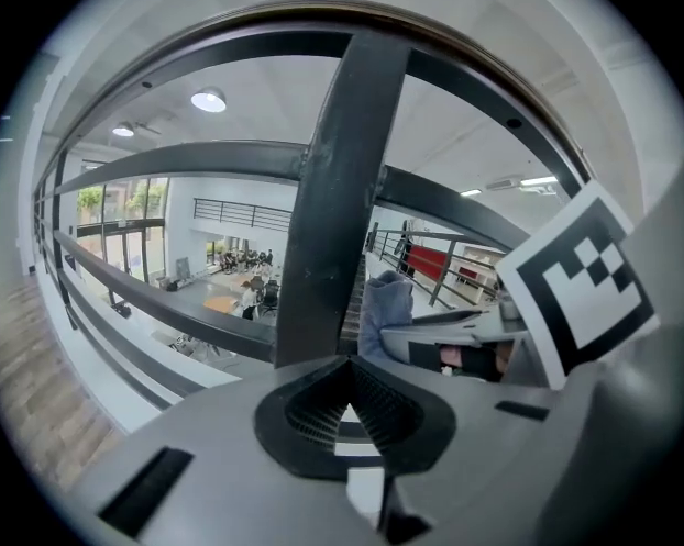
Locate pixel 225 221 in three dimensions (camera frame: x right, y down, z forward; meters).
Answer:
(-4.622, -2.051, 5.717)

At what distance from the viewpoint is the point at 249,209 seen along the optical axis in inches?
226.05

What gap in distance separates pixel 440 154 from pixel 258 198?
6.27 metres

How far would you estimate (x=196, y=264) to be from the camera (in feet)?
20.92

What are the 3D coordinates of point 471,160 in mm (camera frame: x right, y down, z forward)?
(3327, -2925, 3124)

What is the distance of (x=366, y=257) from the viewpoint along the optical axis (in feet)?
19.17

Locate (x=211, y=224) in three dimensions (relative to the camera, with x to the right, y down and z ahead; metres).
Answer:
(-5.340, -1.973, 5.689)

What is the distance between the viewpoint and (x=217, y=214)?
565.8 cm

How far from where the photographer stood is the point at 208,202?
553.0 cm

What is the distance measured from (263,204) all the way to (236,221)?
124.0cm

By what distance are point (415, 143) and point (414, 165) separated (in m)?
1.32

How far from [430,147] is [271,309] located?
7.25 meters

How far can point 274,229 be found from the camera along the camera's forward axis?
19.467 ft

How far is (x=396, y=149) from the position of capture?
4243 mm

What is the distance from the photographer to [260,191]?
5.69 metres

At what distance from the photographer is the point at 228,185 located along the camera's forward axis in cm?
547.0
